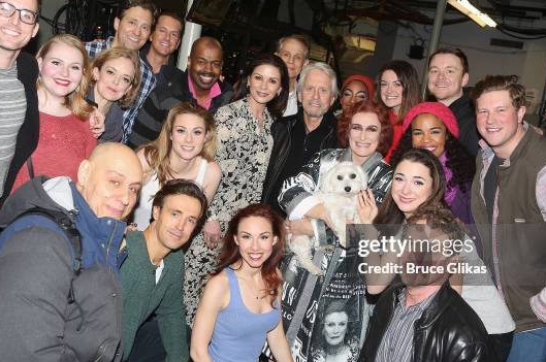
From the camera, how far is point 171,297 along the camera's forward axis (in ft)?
11.2

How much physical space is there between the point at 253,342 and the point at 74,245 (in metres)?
1.56

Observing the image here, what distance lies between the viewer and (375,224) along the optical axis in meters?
3.41

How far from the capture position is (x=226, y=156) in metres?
4.27

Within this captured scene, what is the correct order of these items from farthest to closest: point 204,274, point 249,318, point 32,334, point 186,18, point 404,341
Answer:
point 186,18, point 204,274, point 249,318, point 404,341, point 32,334

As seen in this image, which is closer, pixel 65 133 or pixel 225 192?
pixel 65 133

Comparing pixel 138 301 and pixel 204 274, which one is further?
pixel 204 274

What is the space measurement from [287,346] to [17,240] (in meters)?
1.94

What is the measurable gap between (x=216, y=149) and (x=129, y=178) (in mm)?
1644

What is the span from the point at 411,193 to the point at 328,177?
664 mm

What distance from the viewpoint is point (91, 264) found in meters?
2.27

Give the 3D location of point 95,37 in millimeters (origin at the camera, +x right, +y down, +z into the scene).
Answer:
(-2409, -1948, 8313)

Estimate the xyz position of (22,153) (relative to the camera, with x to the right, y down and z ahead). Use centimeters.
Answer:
(-129, -14, 315)

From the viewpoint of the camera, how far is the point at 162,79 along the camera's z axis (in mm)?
4929

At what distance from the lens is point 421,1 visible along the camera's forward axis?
577 inches

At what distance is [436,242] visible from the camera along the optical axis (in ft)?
9.21

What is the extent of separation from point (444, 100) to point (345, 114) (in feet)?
3.36

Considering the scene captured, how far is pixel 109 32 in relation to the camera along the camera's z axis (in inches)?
326

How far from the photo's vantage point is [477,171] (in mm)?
3610

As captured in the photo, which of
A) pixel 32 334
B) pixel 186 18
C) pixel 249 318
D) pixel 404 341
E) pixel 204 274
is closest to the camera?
pixel 32 334

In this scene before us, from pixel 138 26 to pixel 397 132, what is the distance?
228 cm

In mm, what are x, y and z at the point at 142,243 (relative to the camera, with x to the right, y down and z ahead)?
(-661, 320, 3099)

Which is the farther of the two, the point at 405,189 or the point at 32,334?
the point at 405,189
